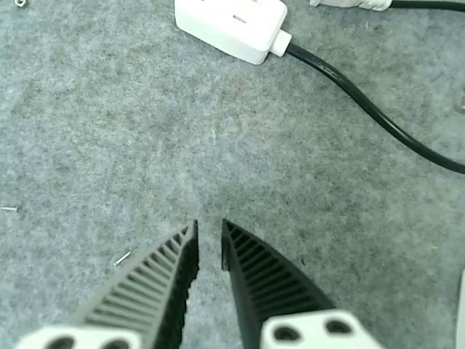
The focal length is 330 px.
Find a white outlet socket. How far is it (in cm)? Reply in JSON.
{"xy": [231, 22], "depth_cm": 13.5}
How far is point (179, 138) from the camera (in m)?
0.15
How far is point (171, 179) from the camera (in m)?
0.14
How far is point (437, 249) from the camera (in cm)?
14.4
